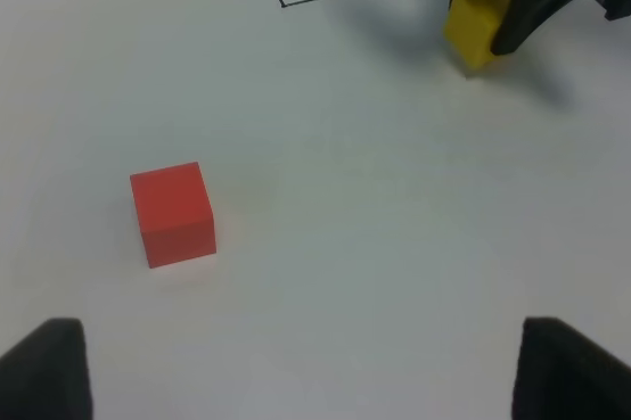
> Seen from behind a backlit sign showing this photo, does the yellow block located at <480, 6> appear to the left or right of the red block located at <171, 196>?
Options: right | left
left
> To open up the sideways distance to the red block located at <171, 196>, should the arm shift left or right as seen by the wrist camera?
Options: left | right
right
